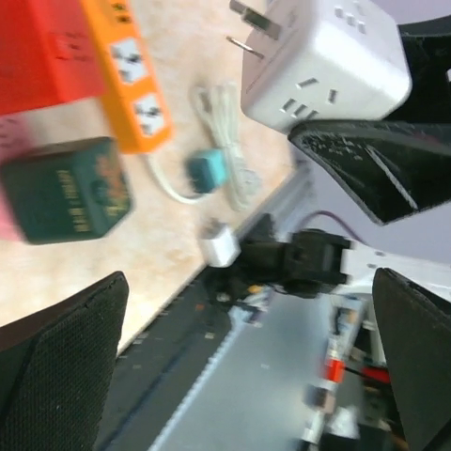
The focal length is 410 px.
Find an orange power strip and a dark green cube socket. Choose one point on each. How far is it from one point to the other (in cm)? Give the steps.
Orange power strip: pixel (133, 103), depth ≈ 36.3 cm
Dark green cube socket: pixel (65, 182), depth ≈ 23.7 cm
Gap in the image plane ≈ 8.4 cm
Depth gap = 36.3 - 23.7 = 12.6 cm
Straight-line distance = sqrt(gap in the image plane^2 + depth gap^2) = sqrt(8.4^2 + 12.6^2) = 15.1 cm
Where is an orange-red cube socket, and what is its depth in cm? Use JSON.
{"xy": [18, 46], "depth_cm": 21.1}
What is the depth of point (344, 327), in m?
1.074
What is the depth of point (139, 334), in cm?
42.5
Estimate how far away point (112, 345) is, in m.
0.128
